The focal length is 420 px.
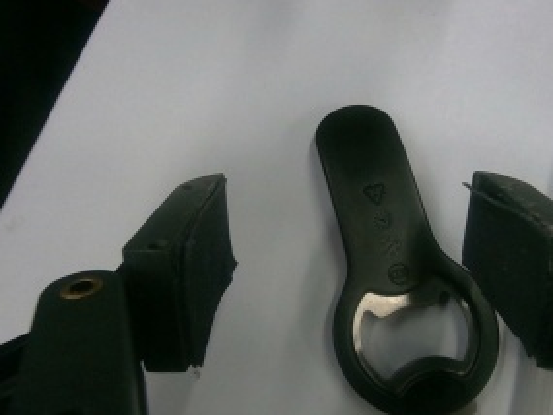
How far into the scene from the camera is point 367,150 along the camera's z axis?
0.129m

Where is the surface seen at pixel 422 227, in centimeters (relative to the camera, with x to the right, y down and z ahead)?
(4.2, 0.6, 11.9)

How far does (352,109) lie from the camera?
136 millimetres

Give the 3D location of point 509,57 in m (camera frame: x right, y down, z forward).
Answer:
(0.083, -0.054, 0.142)

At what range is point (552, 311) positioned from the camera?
67 mm

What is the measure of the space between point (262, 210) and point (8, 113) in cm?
14.6

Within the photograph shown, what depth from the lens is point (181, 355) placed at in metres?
0.076

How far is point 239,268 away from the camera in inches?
5.33

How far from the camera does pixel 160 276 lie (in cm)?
7.2

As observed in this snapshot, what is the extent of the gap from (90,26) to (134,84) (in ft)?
0.388

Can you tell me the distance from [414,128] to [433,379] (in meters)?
0.079

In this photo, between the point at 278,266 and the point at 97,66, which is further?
the point at 97,66

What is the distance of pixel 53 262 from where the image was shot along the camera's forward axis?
147mm

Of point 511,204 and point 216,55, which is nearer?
point 511,204

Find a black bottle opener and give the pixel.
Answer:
[390,272]

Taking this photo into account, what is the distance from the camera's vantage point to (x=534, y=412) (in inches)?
4.24

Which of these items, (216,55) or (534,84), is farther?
(216,55)

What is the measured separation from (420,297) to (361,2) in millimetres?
113
